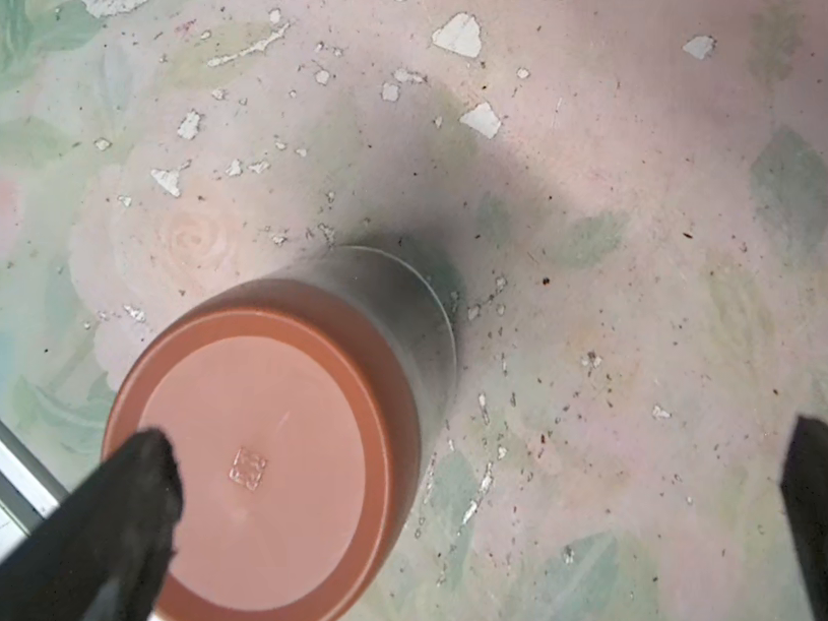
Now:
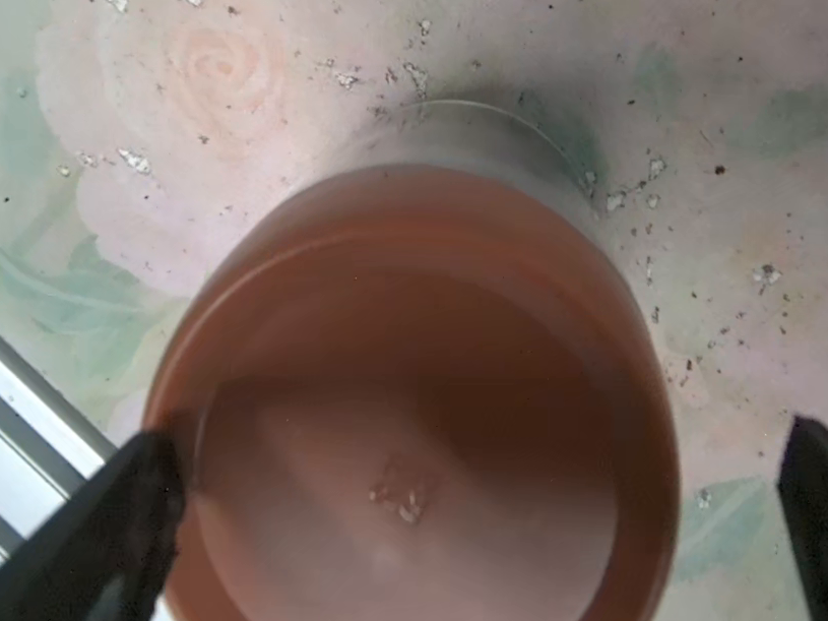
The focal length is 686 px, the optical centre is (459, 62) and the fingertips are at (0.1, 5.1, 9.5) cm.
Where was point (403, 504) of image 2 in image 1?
[249, 480]
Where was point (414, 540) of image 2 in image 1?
[254, 503]
